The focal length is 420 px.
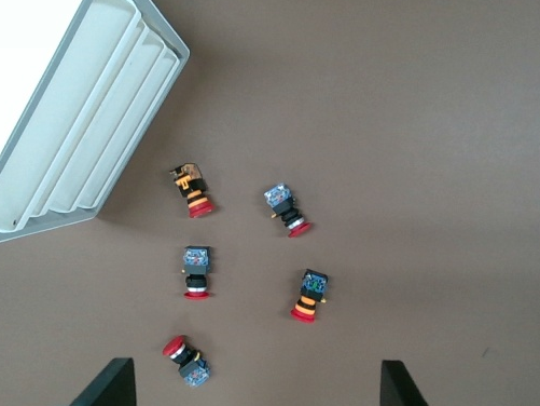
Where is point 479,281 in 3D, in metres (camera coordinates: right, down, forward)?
(0.330, 0.123, 0.639)

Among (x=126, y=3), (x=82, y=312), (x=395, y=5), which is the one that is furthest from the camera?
(x=82, y=312)

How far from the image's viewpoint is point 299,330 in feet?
2.139

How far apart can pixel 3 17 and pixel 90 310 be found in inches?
17.74

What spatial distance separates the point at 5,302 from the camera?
66.0cm

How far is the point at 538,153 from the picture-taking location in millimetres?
623

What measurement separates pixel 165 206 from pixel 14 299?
28.5 cm

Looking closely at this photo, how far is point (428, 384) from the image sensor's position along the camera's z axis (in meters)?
0.653

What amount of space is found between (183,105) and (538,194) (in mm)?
557

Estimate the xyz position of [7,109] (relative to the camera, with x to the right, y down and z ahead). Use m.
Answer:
(-0.214, -0.076, 0.350)

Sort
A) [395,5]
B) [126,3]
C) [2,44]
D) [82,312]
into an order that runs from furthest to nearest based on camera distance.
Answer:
1. [82,312]
2. [395,5]
3. [126,3]
4. [2,44]

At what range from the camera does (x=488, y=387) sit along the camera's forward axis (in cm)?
65.1

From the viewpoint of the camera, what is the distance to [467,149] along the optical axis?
625mm

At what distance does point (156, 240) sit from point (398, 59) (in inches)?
17.78

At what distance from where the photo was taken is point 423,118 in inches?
24.55

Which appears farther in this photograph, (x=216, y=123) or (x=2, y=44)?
(x=216, y=123)

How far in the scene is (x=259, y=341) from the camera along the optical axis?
655 millimetres

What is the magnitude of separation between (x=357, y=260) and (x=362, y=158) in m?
0.157

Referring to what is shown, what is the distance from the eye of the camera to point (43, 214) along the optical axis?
19.58 inches

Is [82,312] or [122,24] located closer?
[122,24]

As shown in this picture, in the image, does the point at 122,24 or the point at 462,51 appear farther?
the point at 462,51

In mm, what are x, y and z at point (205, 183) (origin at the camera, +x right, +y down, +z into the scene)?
(-97, -29, 638)

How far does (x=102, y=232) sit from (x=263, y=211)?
25.0 centimetres
